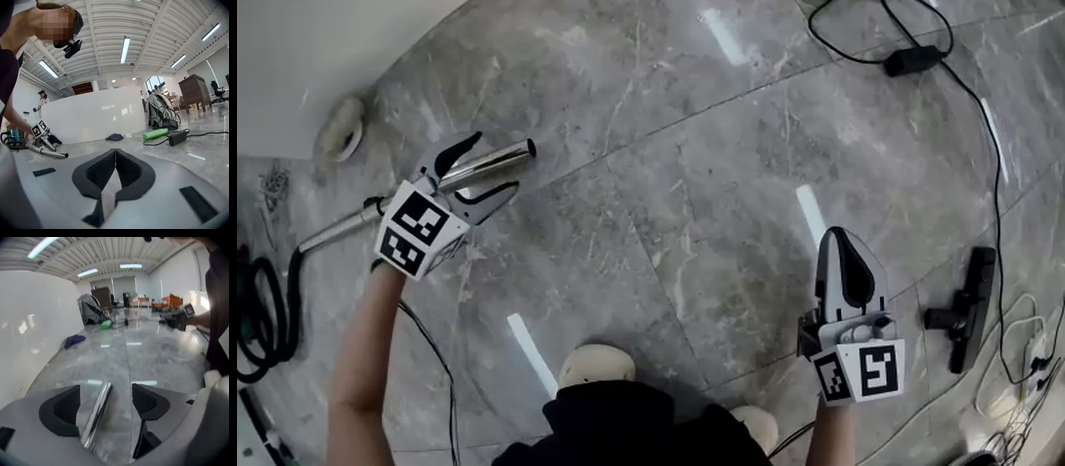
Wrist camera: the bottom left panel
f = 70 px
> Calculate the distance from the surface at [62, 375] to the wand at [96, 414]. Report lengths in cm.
20.2 cm
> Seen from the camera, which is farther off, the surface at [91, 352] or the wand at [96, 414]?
The surface at [91, 352]
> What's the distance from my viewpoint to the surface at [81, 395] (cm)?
16.1 cm
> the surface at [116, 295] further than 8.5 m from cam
No
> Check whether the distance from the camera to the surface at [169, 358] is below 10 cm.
No
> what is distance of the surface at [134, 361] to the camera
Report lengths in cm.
25.2 cm
